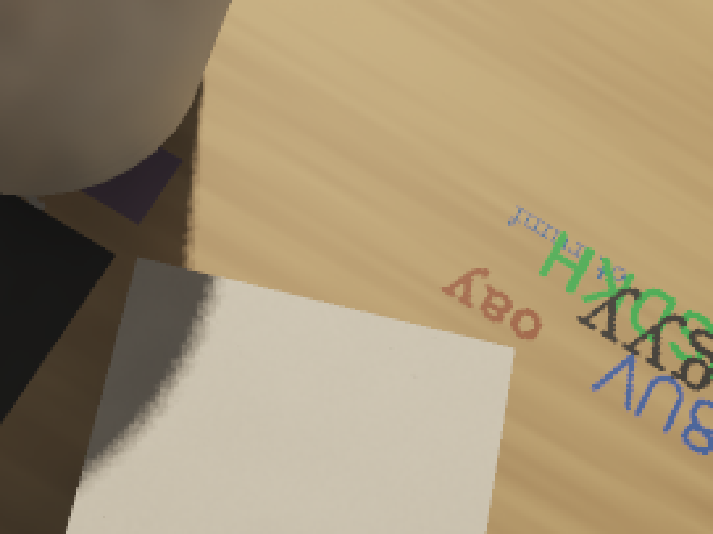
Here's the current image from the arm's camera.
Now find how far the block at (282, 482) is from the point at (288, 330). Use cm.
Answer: 1.8cm
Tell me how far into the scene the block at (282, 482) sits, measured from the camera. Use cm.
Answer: 13.0cm
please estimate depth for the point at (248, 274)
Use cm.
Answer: 16.7cm
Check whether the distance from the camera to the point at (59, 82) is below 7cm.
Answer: No
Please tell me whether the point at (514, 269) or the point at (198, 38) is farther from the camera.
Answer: The point at (514, 269)
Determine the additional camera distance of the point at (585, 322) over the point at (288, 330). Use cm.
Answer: 3.8cm
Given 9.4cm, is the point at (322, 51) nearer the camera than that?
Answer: No
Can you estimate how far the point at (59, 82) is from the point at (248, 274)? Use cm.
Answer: 4.7cm
